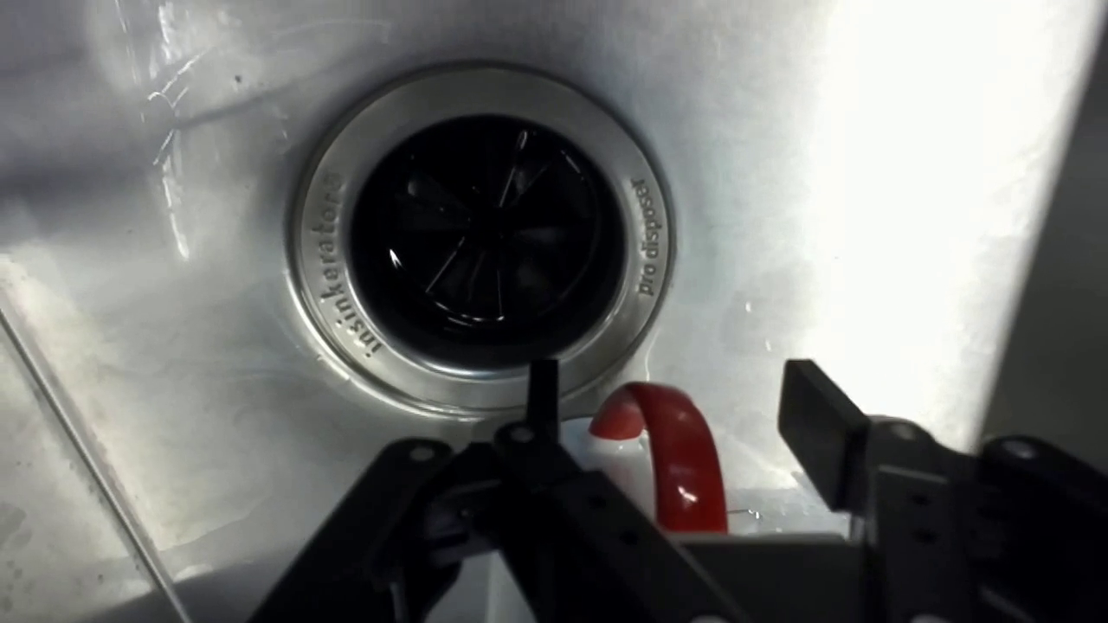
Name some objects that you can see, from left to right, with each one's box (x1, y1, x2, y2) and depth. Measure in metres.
1. metal sink: [0, 0, 1104, 621], 0.197 m
2. black sink drain: [350, 116, 625, 367], 0.217 m

